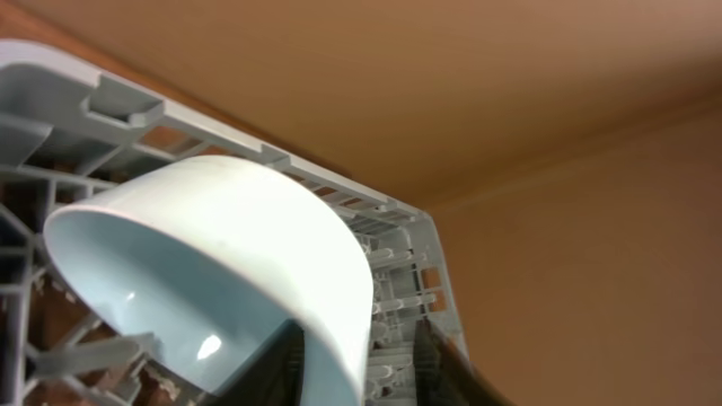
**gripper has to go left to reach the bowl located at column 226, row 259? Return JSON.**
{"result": true}

